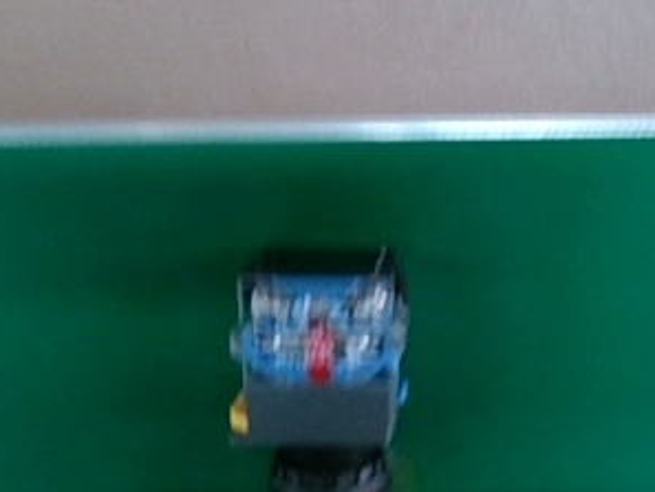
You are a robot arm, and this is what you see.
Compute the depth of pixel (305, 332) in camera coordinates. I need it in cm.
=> The depth is 17.6 cm.
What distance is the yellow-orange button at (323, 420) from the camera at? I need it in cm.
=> 17.9 cm.
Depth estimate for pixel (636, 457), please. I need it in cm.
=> The depth is 20.3 cm.
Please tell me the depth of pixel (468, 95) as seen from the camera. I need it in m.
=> I'd say 0.262 m.
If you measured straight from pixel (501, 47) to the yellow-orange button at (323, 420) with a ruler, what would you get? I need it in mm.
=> That's roughly 135 mm.
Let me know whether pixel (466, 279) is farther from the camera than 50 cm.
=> no
